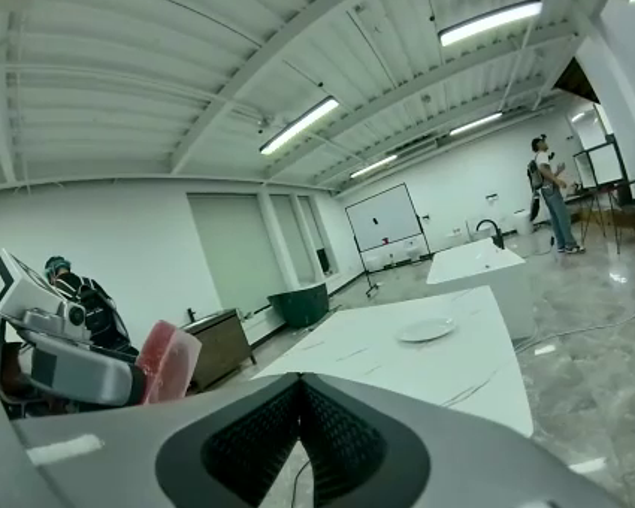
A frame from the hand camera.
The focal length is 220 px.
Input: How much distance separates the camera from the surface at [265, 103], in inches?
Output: 93.9 inches.
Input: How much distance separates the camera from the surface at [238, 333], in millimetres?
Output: 2569 millimetres.
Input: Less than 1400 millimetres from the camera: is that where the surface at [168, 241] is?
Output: Nope.
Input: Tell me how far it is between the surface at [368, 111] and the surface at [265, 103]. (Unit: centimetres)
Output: 160.0 centimetres.
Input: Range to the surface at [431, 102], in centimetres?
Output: 343.0 centimetres.
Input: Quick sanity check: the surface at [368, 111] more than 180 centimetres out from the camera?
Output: Yep.
